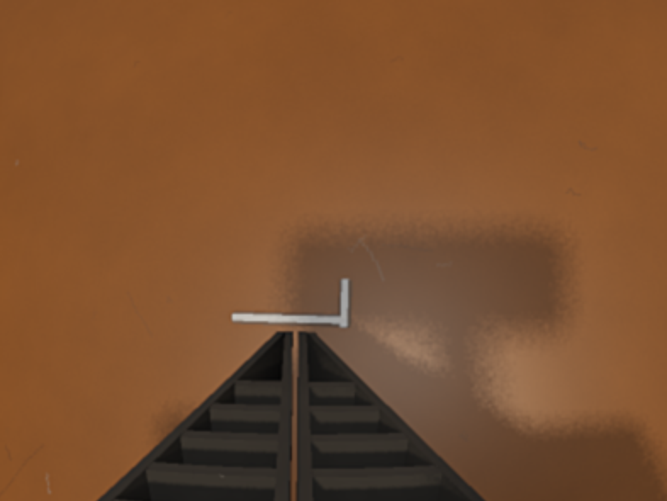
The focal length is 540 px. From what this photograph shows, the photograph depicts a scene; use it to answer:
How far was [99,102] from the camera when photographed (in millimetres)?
180

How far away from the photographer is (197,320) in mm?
156

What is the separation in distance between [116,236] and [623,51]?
180mm

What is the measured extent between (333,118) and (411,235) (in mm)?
44

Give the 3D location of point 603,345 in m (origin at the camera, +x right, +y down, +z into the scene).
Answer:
(0.076, 0.026, 0.137)

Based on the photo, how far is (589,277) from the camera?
5.56 inches

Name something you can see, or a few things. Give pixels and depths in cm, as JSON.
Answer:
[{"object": "hex key", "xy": [302, 318], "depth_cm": 14.8}]

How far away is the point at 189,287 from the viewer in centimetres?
15.8

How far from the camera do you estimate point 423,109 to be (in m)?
0.160

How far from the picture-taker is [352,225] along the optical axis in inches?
6.10

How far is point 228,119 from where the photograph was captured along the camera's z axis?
16.9 cm

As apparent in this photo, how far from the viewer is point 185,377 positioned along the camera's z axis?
152 mm

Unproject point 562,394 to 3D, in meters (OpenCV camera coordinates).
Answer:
(0.064, 0.039, 0.136)
